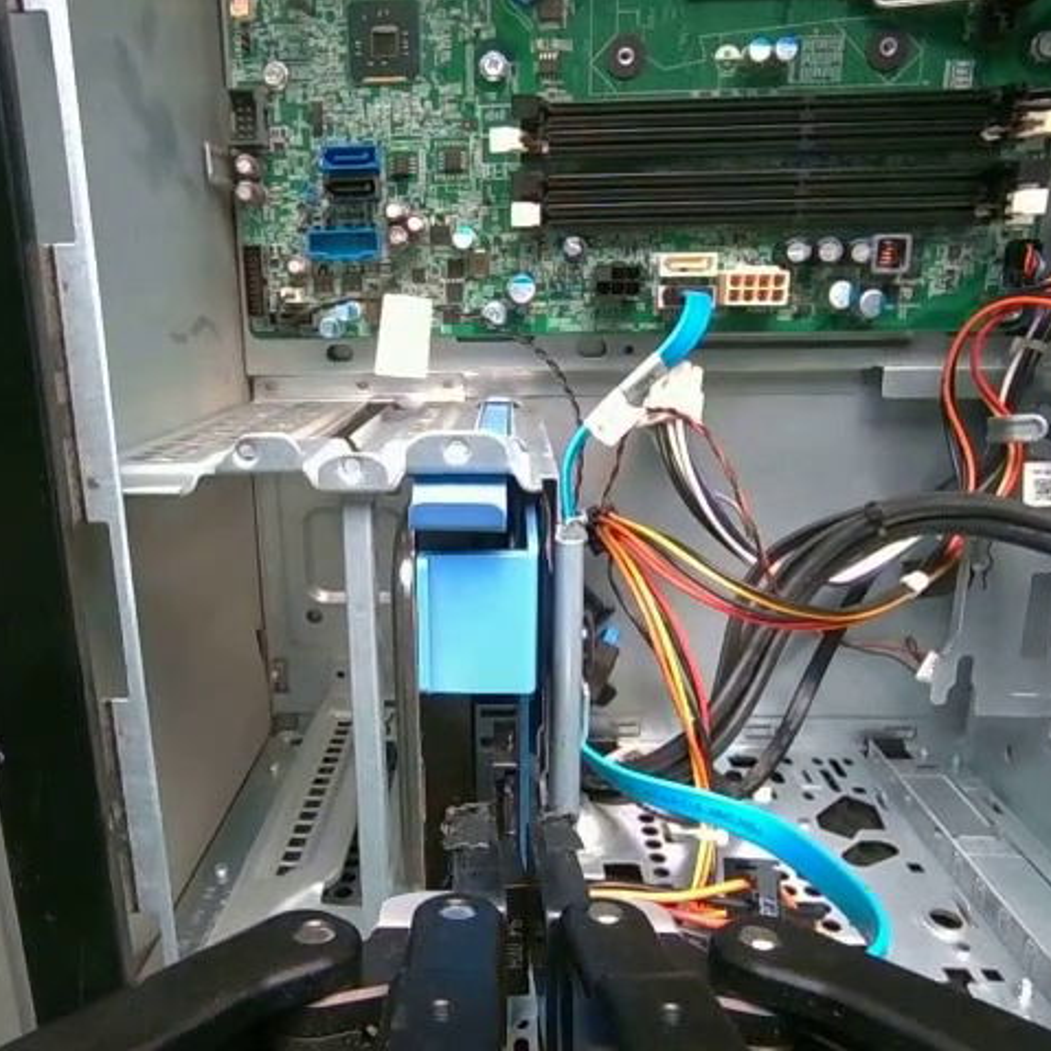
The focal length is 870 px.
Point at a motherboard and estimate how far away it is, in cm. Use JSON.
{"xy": [527, 163], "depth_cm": 25.9}
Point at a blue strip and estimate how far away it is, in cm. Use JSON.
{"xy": [747, 821], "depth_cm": 18.5}
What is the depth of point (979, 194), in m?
0.252
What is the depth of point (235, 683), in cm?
28.1
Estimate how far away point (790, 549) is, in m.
0.256
